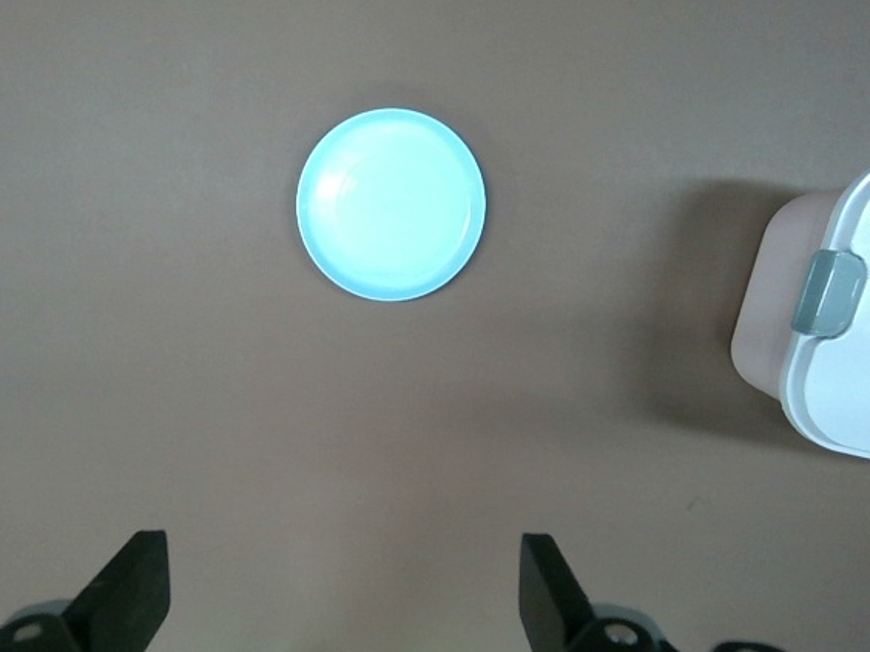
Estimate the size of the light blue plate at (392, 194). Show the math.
Real size ≈ 18.5 cm
Edges: (391, 108), (391, 299)
Apparent size = 299 - 108 = 191 px
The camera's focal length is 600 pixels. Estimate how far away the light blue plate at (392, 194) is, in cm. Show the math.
Depth = focal length · real size / apparent size = 600 · 18.5 / 191 = 58.1 cm
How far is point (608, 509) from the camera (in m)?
0.650
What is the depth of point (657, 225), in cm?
59.4
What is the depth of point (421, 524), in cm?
66.3
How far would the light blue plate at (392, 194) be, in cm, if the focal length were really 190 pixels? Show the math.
Depth = focal length · real size / apparent size = 190 · 18.5 / 191 = 18.4 cm
